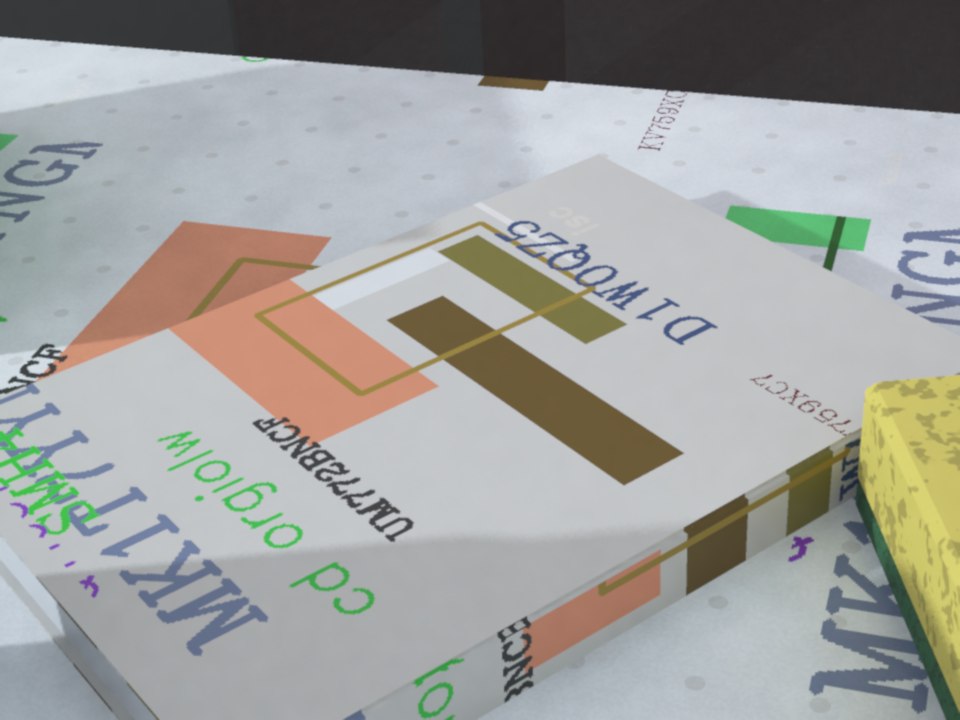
[INFO] deeper object, the point at column 891, row 458 vs the point at column 446, row 233: point at column 446, row 233
[INFO] range to the point at column 496, row 262 (centimetres): 40.5
[INFO] farther target (the point at column 71, row 173, the point at column 367, row 272): point at column 71, row 173
[INFO] more distant: the point at column 867, row 350 or the point at column 465, row 680: point at column 867, row 350
